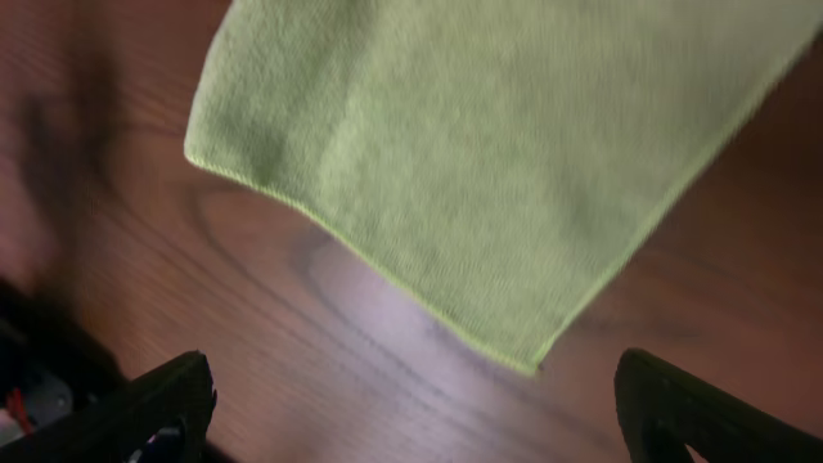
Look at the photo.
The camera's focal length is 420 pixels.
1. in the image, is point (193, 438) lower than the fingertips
yes
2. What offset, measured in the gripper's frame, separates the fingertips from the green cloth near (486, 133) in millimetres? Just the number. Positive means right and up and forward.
(35, 32, 120)
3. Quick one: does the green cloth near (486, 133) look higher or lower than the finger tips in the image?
higher
